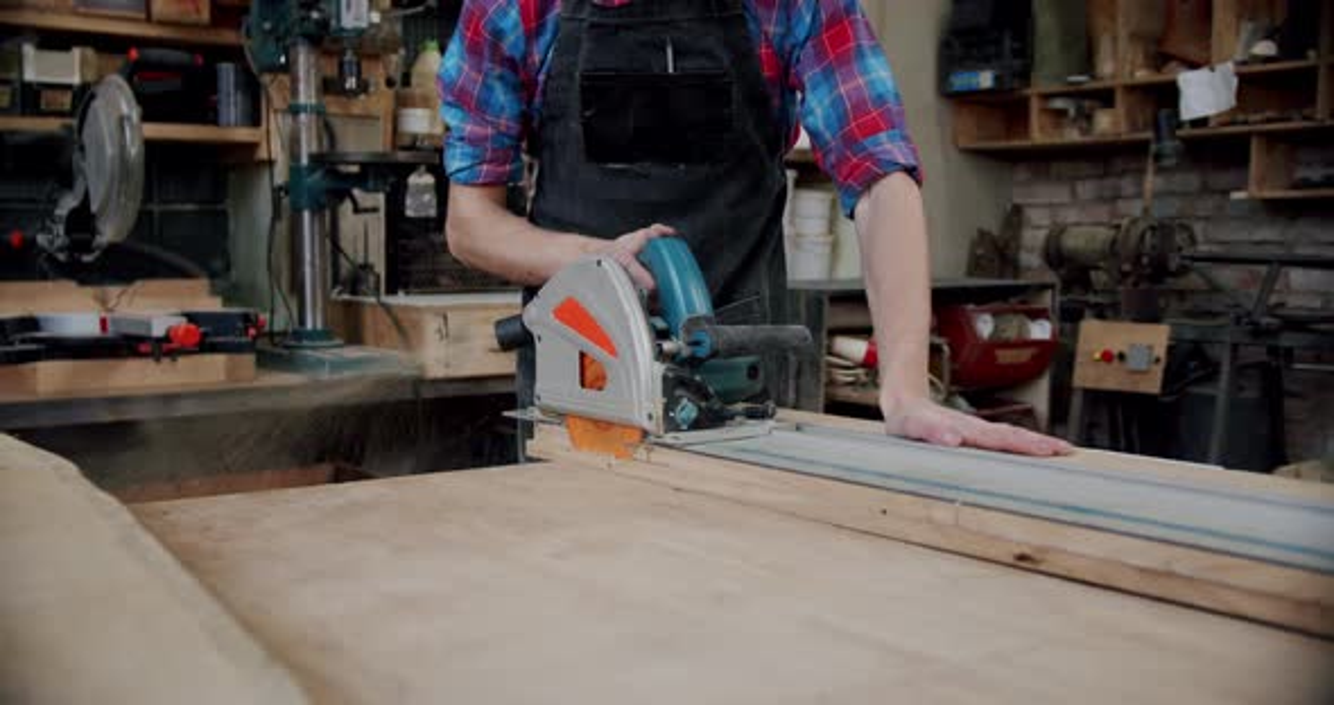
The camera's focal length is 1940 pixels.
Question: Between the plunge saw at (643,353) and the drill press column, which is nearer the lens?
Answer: The plunge saw.

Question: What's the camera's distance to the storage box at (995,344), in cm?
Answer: Approx. 428 centimeters.

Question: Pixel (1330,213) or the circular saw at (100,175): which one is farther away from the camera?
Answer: Pixel (1330,213).

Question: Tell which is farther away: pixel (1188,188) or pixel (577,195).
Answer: Pixel (1188,188).

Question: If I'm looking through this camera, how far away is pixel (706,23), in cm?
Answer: Approx. 259 centimeters.

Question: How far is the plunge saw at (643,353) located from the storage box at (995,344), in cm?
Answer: Approx. 218 centimeters.

